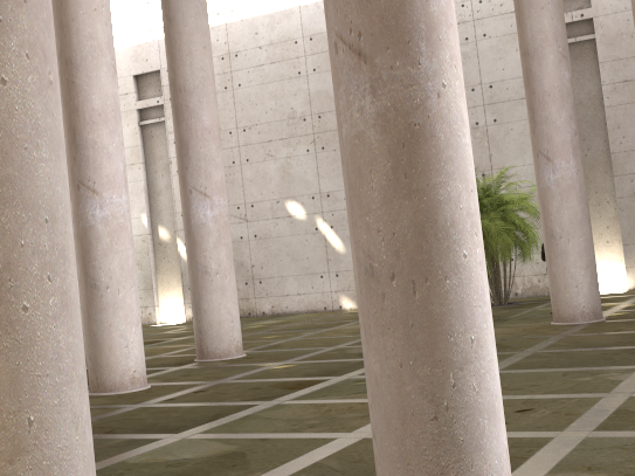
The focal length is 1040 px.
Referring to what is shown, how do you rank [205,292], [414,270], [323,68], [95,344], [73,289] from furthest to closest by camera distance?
[323,68], [205,292], [95,344], [414,270], [73,289]

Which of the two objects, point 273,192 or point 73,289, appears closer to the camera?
point 73,289

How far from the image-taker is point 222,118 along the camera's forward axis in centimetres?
2889

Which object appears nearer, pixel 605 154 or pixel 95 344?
pixel 95 344

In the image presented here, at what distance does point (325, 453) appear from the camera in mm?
8519

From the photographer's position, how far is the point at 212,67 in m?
17.6

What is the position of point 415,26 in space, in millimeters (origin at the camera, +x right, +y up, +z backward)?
(574, 1240, -6082)

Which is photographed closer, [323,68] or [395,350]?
[395,350]

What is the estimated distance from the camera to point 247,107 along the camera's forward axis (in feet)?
93.6

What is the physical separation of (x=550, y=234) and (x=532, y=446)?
10.0 m

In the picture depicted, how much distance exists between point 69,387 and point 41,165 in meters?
1.00

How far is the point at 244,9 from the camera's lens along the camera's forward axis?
1120 inches

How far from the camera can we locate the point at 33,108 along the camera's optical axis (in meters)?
4.57

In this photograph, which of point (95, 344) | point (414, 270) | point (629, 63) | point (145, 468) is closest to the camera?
point (414, 270)

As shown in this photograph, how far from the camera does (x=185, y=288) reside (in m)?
29.6

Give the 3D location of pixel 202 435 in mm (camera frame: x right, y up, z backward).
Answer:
(-1095, -1880, -9920)

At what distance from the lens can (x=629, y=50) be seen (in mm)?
24068

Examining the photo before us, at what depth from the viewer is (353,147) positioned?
20.4ft

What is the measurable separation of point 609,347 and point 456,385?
27.2 ft

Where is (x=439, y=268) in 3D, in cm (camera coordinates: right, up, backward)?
(70, -17, -606)

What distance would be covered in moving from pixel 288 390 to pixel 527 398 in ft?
10.9

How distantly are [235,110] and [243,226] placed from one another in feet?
10.6

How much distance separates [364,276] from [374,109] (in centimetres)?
100
